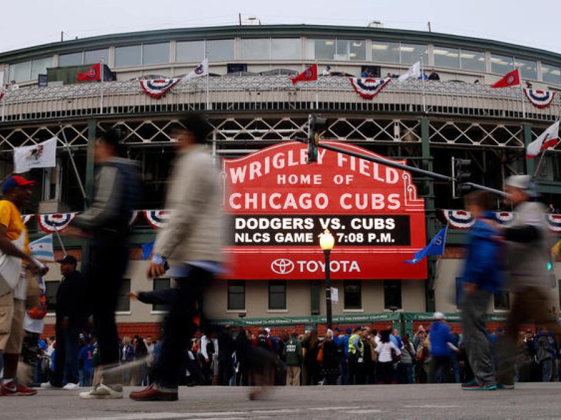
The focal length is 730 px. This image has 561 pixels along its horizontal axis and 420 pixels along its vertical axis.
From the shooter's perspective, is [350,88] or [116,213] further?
[350,88]

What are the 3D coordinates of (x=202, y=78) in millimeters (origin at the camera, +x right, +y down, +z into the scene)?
(-3648, -6227, 34523)

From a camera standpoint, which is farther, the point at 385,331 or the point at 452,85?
the point at 452,85

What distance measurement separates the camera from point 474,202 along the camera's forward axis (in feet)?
28.0

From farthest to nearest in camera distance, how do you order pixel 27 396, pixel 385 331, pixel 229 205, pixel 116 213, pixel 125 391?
pixel 229 205, pixel 385 331, pixel 125 391, pixel 27 396, pixel 116 213

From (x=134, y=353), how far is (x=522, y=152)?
21.5 meters

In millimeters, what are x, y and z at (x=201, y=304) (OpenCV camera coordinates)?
(-619, 740, 5719)

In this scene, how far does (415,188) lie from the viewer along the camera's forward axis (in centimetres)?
3146

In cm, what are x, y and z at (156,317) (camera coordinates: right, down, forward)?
(-540, 469, 3196)

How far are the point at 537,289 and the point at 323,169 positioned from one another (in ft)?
78.3

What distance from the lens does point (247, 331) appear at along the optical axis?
2690 centimetres

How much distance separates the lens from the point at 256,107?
111 ft

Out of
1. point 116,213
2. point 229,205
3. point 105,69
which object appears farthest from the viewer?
point 105,69

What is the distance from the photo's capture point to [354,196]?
31009 mm

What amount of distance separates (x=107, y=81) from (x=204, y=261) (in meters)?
31.8

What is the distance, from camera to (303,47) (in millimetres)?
40860

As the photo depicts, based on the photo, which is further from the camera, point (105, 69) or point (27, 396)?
point (105, 69)

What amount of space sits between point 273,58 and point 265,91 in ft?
25.3

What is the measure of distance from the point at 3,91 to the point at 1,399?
3085 cm

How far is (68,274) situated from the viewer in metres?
10.00

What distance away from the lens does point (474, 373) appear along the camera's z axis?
8.94m

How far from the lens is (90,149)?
1313 inches

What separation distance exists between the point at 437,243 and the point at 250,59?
688 inches
